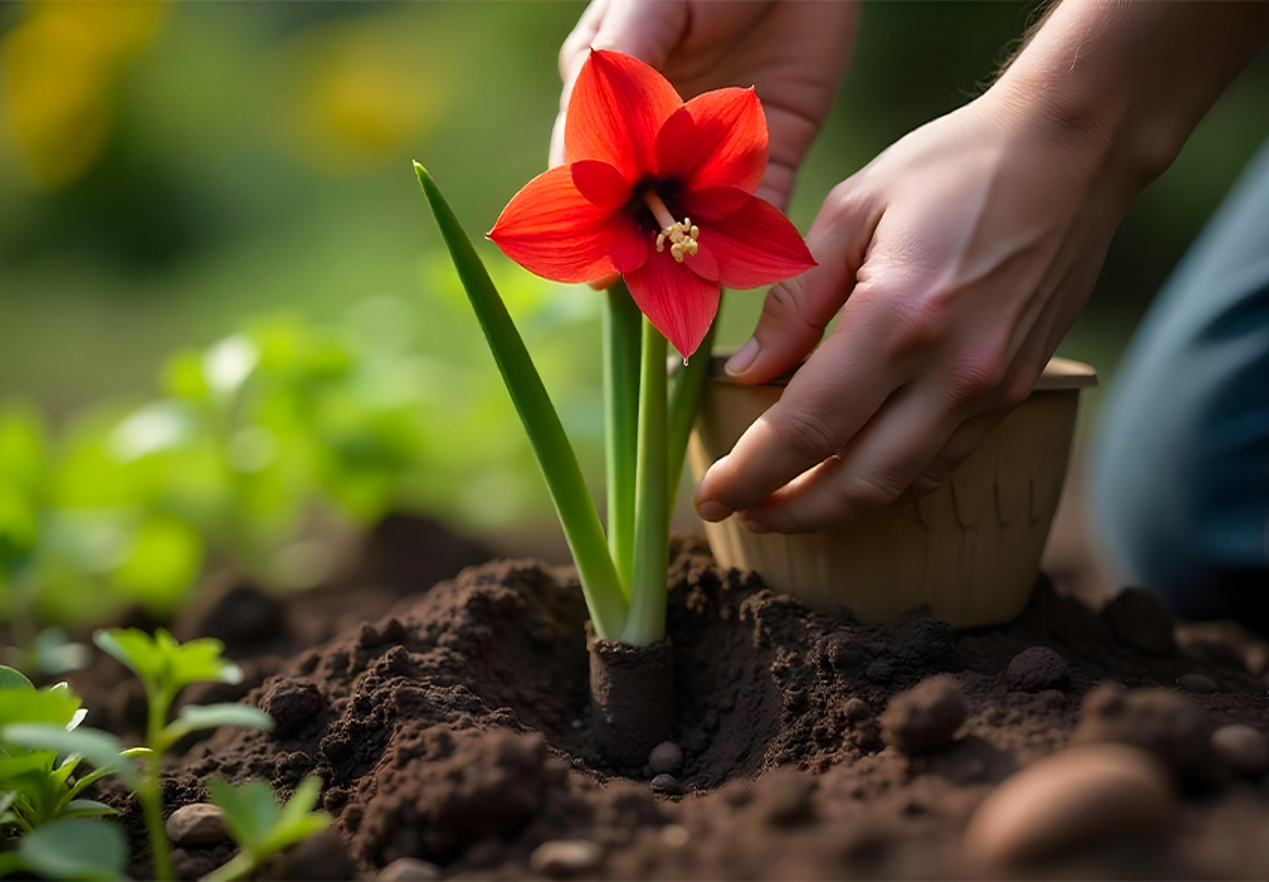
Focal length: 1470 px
Give me the width of the beige plastic pot, please. Answer in mm. Use a full sentence.

The beige plastic pot has a width of 121 millimeters.

What does the amaryllis flower near (654, 197) measure across? Answer in mm. Use a full sentence.

The span of the amaryllis flower near (654, 197) from edge to edge is 84 millimeters.

Give me the depth of the amaryllis flower near (654, 197). Answer in mm. Use a full sentence.

Measured from the camera, the amaryllis flower near (654, 197) is 465 millimeters away.

Please report the distance between the lens and the beige plastic pot. Answer in mm. Use a full sentence.

The beige plastic pot has a depth from the camera of 504 millimeters.

